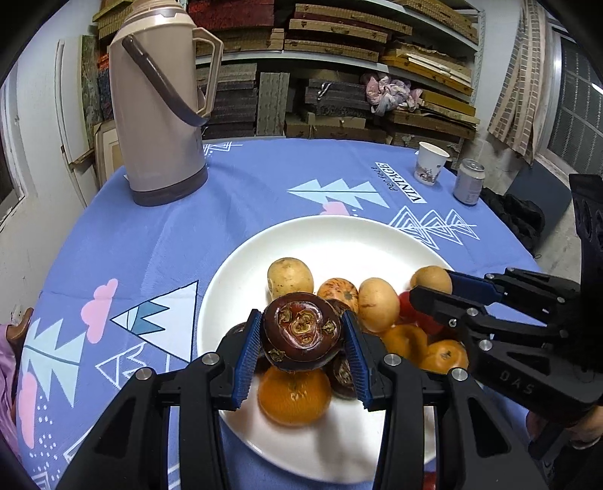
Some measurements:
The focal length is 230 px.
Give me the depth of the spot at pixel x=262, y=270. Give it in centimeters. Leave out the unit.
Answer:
22.3
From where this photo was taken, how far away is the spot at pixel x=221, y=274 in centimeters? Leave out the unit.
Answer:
19.2
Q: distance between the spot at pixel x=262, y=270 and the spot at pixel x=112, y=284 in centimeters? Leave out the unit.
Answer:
19.3
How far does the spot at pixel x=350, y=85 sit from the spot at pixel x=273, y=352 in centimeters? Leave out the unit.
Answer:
140.7
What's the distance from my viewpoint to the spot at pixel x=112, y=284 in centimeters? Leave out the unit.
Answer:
21.1
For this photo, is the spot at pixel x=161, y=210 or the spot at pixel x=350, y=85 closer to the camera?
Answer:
spot at pixel x=161, y=210
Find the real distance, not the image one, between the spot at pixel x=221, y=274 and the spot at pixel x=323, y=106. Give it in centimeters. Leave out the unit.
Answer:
126.7
